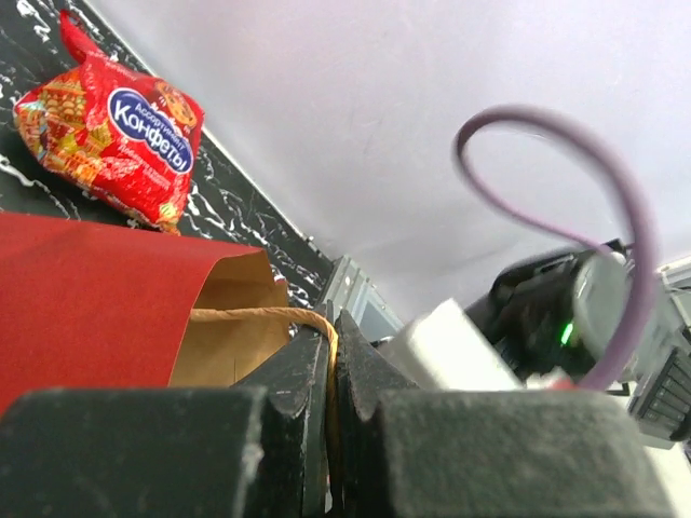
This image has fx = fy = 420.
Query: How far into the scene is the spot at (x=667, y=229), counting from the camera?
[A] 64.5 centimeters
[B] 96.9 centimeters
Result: [A] 64.5 centimeters
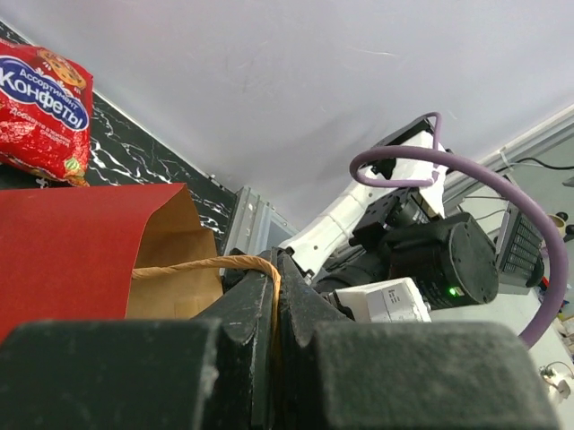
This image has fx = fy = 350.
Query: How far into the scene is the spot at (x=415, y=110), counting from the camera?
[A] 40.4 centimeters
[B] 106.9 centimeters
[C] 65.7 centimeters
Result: [C] 65.7 centimeters
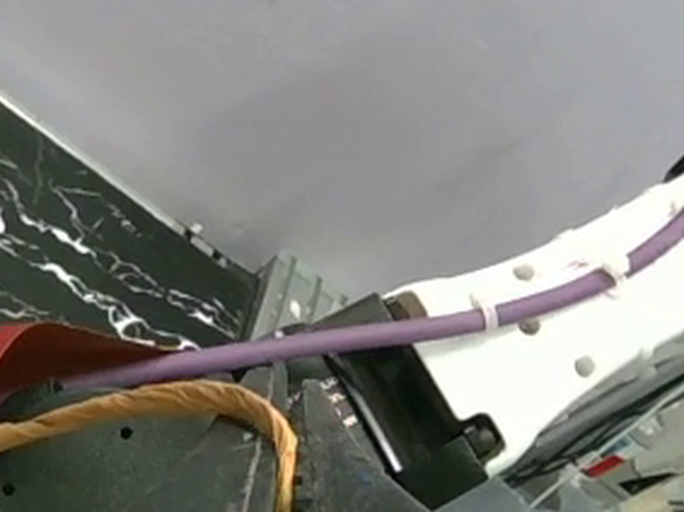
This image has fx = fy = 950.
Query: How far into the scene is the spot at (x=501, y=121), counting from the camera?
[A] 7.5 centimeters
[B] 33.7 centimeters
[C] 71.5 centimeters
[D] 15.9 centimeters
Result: [C] 71.5 centimeters
